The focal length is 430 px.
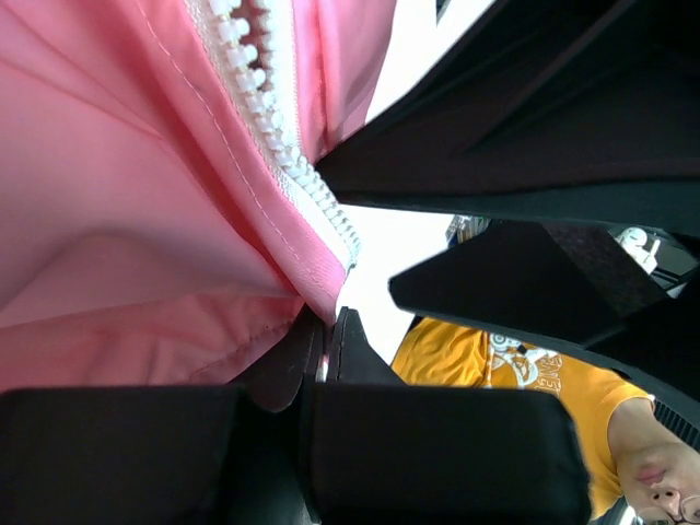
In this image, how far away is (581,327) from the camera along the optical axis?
0.129 meters

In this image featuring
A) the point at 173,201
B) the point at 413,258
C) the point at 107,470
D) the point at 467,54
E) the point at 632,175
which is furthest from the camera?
the point at 413,258

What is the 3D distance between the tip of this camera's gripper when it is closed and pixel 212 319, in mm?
48

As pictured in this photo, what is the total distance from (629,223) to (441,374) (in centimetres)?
81.0

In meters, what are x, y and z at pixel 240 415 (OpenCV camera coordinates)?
(-0.010, 0.014, 0.040)

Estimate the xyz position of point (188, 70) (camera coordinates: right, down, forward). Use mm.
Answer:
(-38, -46, 99)

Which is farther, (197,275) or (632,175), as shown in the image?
(197,275)

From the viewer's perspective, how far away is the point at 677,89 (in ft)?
0.263

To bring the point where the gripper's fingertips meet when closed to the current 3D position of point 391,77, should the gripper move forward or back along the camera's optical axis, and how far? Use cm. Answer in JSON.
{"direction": "forward", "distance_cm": 16.1}

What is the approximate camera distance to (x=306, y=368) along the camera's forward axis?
0.091 meters

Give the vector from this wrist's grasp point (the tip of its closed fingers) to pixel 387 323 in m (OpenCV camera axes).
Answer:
(0.059, 0.064, 0.460)

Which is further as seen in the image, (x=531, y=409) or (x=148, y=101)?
(x=148, y=101)

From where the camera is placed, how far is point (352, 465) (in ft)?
0.100

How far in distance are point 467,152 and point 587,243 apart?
7.9 cm

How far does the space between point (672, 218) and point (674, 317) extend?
0.220 ft

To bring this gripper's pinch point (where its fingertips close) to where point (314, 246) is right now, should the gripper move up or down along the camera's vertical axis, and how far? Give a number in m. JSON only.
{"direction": "up", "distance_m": 0.022}

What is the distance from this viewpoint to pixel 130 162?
0.389 ft

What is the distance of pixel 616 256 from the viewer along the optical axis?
0.138 meters

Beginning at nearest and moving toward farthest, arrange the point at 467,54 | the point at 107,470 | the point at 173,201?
the point at 107,470 → the point at 467,54 → the point at 173,201

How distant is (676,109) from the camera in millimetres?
78

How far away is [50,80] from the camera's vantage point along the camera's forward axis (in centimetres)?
9.9

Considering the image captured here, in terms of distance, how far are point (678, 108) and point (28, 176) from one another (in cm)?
13.8

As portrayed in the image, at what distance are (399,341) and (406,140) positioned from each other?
0.668 meters

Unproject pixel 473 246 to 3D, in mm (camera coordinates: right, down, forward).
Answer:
(45, -7, 159)

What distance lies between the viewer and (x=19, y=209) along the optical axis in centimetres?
10.1

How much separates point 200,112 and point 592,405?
2.967 ft
